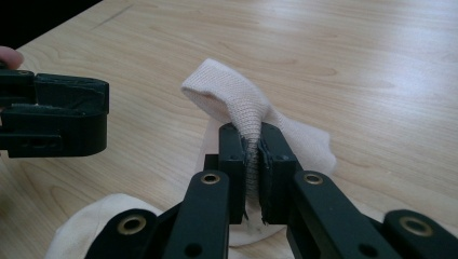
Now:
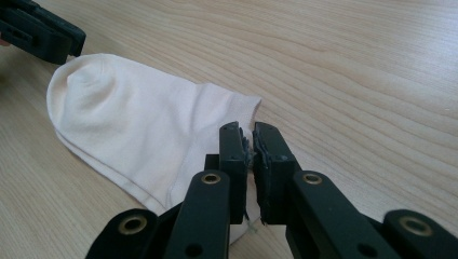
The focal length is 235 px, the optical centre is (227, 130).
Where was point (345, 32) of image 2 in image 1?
[383, 142]
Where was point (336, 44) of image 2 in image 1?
[379, 158]
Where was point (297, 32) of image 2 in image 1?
[331, 142]
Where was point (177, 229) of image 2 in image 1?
on the gripper
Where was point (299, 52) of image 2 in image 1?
[341, 168]
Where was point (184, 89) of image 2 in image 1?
hidden
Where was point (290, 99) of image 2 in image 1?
hidden
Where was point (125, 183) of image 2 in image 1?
out of view
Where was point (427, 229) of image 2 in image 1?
on the gripper
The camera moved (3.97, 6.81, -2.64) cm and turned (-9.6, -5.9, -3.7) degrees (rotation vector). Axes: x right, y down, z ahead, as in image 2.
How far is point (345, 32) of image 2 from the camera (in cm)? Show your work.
Match in image 1: (383, 142)
Lens distortion: small
Corrected for the turn = (383, 142) rotated by (9.6, 5.9, 3.7) degrees = (421, 114)
Shift in y = 114 - 32 = 82 px
Pixels from centre = 114 - 130 = -16 px
Depth = (focal length * move down - pixels from centre * move ahead) / shift = (235 * 6.81 - (-16) * (-2.64)) / 82 = (1600.35 - 42.24) / 82 = 1558.11 / 82 = 19.0 cm
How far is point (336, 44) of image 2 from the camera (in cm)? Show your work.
Match in image 1: (379, 158)
Lens distortion: small
Corrected for the turn = (379, 158) rotated by (9.6, 5.9, 3.7) degrees = (413, 130)
Shift in y = 130 - 44 = 86 px
Pixels from centre = 130 - 130 = 0 px
Depth = (focal length * move down - pixels from centre * move ahead) / shift = (235 * 6.81 - 0 * (-2.64)) / 86 = (1600.35 - 0) / 86 = 1600.35 / 86 = 18.6 cm
